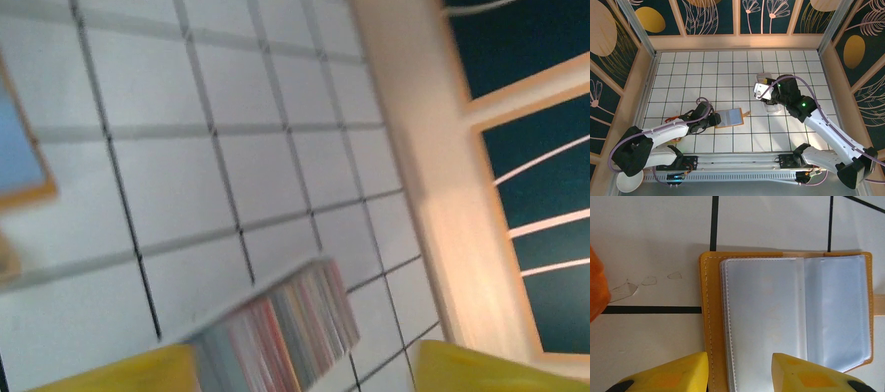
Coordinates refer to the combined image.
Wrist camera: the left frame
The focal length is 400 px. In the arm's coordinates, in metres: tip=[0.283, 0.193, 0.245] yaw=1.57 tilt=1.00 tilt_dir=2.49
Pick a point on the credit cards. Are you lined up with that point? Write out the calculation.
Credit cards: pixel (272, 362)
Where the gripper would land if lowered straight down: (56, 342)
Gap right in the image ≈ 0.137 m
Gap up in the image ≈ -0.018 m
Image right, in the arm's axes = (cos(yaw), sin(yaw)) = (cos(1.57), sin(1.57)) = (0.001, 1.000)
Image up, in the arm's axes = (-sin(yaw), cos(yaw)) = (-1.000, 0.001)
Move = gap right × image right + gap up × image up = 0.137 × (0.001, 1.000) + (-0.018) × (-1.000, 0.001) = (0.018, 0.137) m
New position = tip + move = (0.283, 0.193) + (0.018, 0.137) = (0.301, 0.330) m
Length of the move = √(0.018² + 0.137²) = 0.138 m
Lined up (within 0.02 m)? 0.138 ≥ 0.02, so no
